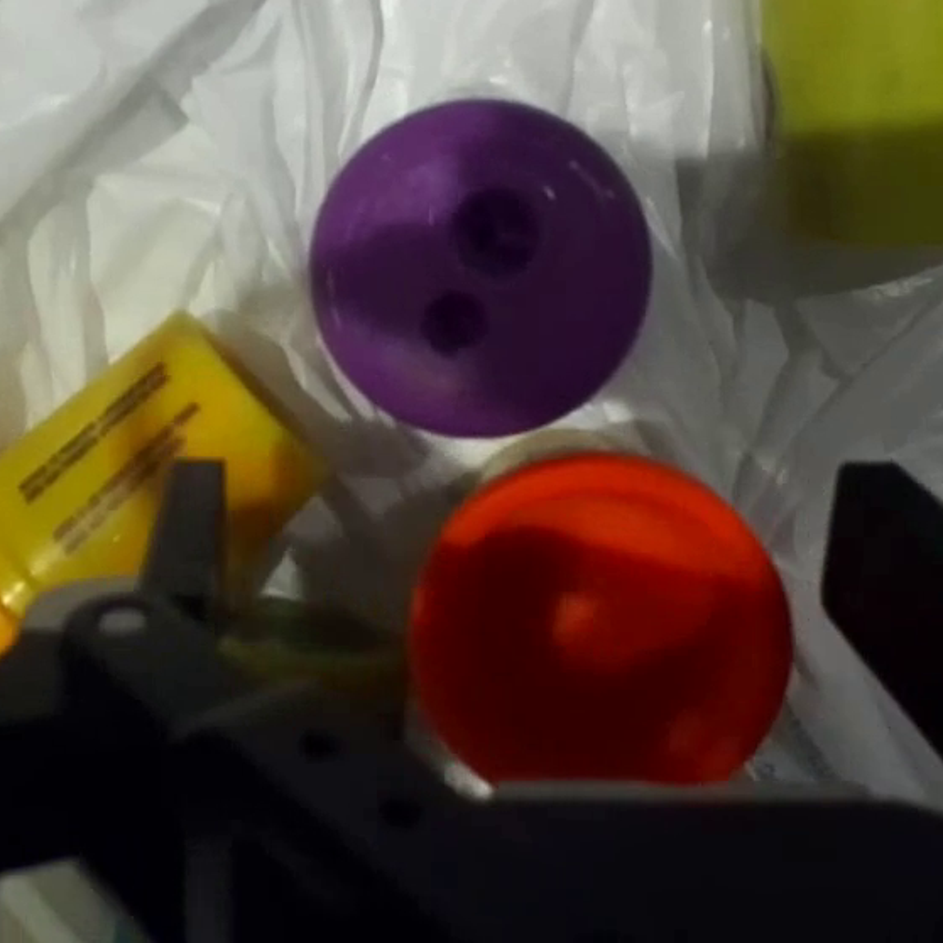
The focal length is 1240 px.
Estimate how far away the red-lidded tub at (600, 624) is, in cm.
15.6
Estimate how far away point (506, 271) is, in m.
0.158
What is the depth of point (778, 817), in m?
0.094
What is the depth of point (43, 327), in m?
0.220
